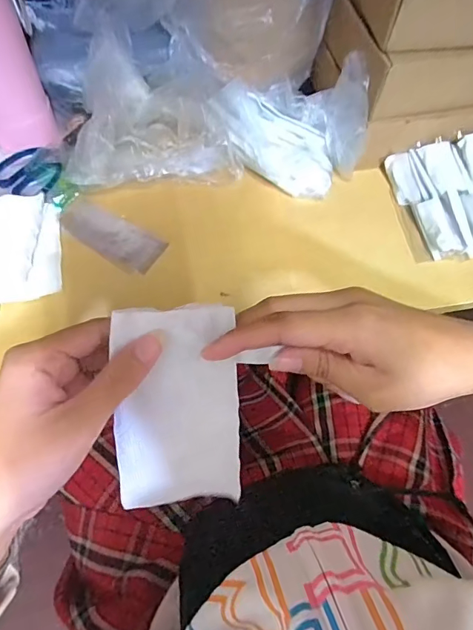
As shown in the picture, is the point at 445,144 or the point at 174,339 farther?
the point at 445,144

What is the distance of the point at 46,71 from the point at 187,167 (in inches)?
8.17

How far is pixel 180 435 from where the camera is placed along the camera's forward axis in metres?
0.242

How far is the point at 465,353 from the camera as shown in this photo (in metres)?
0.224

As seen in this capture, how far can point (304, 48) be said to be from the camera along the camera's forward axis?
0.527m

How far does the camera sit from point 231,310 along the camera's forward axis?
242mm

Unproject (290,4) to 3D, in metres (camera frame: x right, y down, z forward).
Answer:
(0.060, -0.343, 0.479)

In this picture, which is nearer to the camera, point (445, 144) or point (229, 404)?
point (229, 404)

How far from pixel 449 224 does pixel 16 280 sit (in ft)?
1.606

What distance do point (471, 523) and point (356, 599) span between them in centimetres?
29.8

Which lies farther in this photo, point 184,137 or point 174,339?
point 184,137

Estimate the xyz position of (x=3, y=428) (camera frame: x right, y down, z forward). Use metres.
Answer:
(-0.106, 0.052, 0.196)

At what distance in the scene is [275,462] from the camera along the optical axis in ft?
1.570

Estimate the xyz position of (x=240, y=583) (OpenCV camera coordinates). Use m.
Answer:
(0.002, 0.153, 0.247)

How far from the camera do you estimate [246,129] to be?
53.8 cm

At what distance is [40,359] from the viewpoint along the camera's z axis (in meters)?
0.212

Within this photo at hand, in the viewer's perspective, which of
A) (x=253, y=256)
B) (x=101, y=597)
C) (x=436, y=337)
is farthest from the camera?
(x=253, y=256)

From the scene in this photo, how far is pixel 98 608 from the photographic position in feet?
1.286

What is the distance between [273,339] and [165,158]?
385 millimetres

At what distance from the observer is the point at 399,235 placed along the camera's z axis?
536mm

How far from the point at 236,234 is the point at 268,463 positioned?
0.266 metres

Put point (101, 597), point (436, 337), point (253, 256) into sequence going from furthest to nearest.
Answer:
point (253, 256) → point (101, 597) → point (436, 337)

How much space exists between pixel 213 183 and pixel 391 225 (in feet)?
0.761
